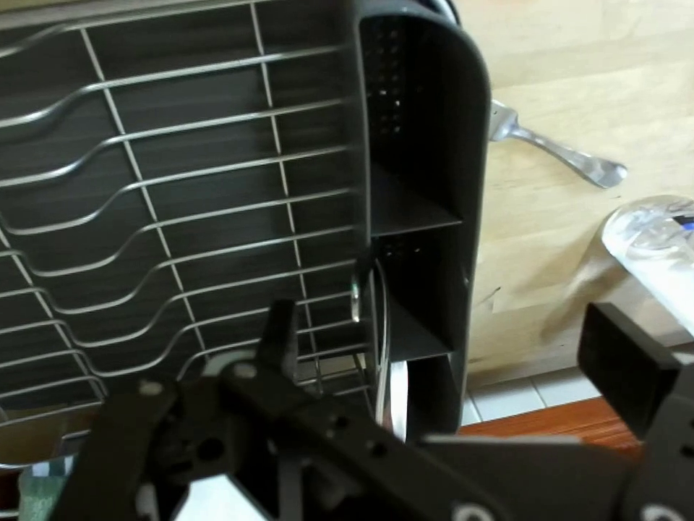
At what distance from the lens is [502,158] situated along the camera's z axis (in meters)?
0.422

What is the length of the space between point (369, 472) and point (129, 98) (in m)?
0.272

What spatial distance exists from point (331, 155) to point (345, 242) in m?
0.069

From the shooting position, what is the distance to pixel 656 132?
44.0 centimetres

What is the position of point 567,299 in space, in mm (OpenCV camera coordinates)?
(224, 40, 545)

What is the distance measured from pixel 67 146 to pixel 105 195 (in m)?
0.036

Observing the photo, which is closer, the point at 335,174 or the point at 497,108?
the point at 335,174

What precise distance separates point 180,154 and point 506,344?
399mm

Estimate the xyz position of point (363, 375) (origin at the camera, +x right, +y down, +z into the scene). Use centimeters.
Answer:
(1.4, 9.6, 44.1)

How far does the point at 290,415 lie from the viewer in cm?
9.2

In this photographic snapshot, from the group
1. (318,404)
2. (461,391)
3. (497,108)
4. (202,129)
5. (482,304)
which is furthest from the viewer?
(482,304)

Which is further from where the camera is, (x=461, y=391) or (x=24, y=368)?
(x=24, y=368)

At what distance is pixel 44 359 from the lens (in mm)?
382

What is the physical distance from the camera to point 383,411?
0.305m

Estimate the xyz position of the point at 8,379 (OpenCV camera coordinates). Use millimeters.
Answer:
(-251, 88, 387)

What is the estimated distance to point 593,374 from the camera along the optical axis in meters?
0.154

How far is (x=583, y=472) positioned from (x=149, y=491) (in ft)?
0.231

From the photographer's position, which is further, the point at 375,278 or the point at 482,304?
the point at 482,304

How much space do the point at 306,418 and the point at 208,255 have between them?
28.4 centimetres

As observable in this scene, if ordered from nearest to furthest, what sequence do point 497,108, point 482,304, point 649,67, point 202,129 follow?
point 202,129 → point 497,108 → point 649,67 → point 482,304

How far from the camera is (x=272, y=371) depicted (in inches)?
4.56

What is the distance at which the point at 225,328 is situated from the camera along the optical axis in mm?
405

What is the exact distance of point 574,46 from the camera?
37.7 centimetres
